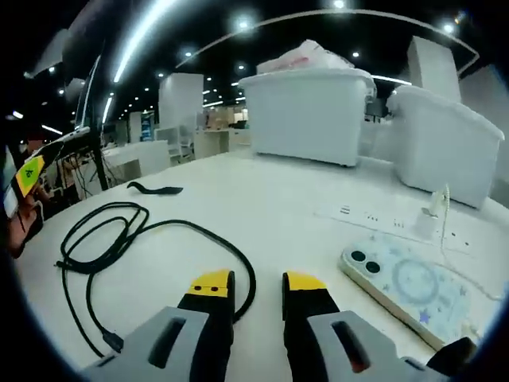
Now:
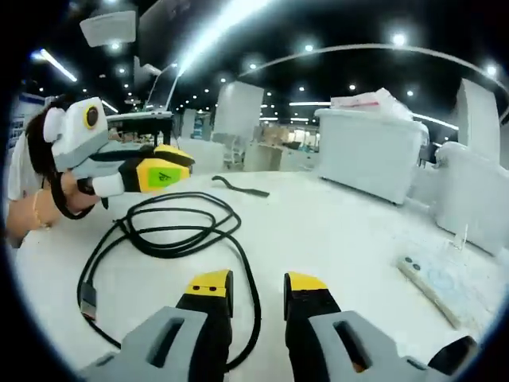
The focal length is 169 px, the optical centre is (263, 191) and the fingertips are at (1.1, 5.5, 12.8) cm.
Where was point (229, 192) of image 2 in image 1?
[143, 197]
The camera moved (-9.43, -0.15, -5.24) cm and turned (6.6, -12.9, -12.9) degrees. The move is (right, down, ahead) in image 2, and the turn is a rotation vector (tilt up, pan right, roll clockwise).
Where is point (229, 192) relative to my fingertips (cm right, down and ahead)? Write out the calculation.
In image 1: (143, 197)
Lens distortion: too large to triangulate
Depth by eye ≈ 35.3 cm
Right of the camera = (x - centre x) × depth / focal length = (229 - 263) × 35.3 / 169 = -7.1 cm
Down from the camera = (y - centre y) × depth / focal length = (192 - 191) × 35.3 / 169 = 0.2 cm
Offset = (right, down, depth) - fingertips = (-7.1, 0.2, 35.3) - (1.1, 5.5, 12.8) = (-8.2, -5.3, 22.5) cm
If I closed now, would that point be between the fingertips? no
